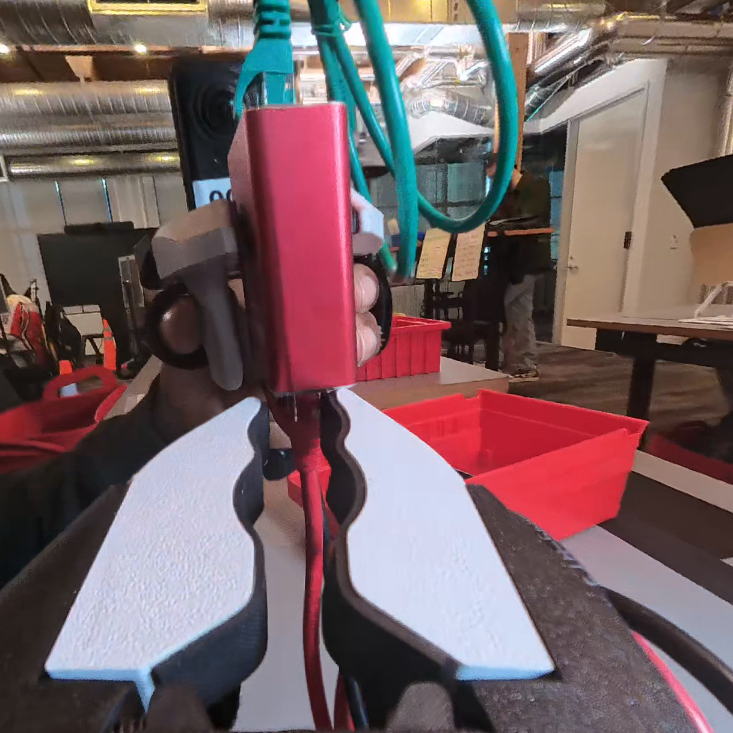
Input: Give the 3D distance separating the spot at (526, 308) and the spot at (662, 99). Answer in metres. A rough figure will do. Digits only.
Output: 2.3
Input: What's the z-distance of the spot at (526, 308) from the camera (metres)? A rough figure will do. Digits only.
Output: 4.1
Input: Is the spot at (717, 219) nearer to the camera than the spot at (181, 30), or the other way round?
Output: spot at (717, 219)
